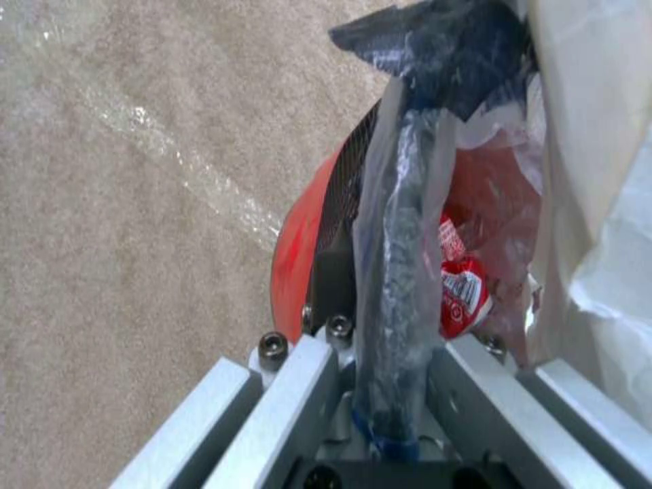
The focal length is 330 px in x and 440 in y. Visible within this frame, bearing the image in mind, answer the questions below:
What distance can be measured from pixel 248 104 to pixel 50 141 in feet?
0.788

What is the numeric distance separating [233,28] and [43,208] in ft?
1.051

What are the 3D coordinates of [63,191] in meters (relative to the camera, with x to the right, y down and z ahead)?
(-0.295, -0.044, 0.374)

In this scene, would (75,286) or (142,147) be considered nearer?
(75,286)

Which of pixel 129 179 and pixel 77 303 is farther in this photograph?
pixel 129 179

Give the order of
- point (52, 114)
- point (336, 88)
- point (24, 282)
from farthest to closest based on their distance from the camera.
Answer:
point (336, 88) > point (52, 114) > point (24, 282)

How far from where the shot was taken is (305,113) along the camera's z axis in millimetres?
519

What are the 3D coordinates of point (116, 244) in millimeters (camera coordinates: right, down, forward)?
(-236, 2, 377)

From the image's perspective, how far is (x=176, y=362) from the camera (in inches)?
14.33

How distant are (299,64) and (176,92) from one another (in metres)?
0.196

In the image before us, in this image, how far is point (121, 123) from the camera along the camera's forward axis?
0.418 meters

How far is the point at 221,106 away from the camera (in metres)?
0.474

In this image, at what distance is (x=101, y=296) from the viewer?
14.07 inches

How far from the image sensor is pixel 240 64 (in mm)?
506

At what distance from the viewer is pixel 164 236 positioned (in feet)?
1.304

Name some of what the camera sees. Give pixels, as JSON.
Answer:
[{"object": "bunched bag", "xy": [401, 272]}, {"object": "red wrapper", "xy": [466, 296]}]

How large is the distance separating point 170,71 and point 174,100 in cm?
3.7

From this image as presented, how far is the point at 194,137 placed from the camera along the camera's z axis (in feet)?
1.467
